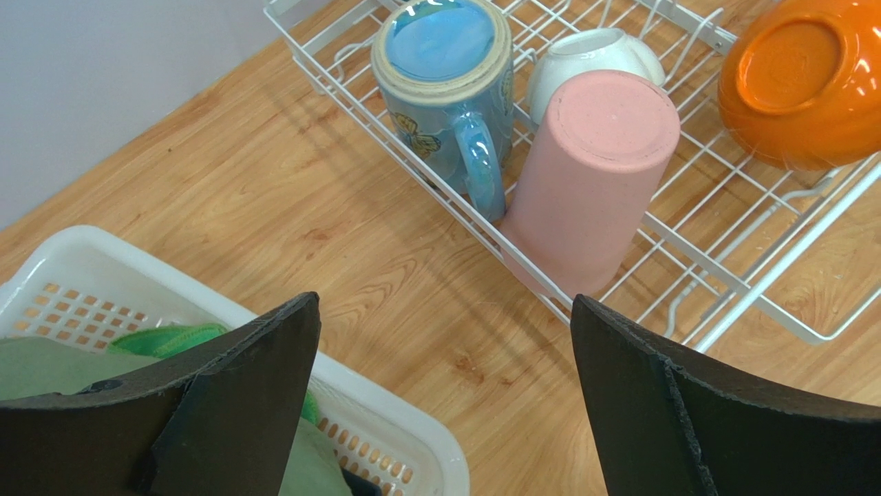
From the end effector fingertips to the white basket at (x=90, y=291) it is 34 cm.
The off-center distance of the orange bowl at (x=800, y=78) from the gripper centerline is 21 cm to the right.
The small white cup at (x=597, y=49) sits 23 cm from the gripper's fingertips.
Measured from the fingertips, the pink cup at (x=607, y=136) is 12 cm away.
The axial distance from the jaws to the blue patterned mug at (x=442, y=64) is 16 cm.
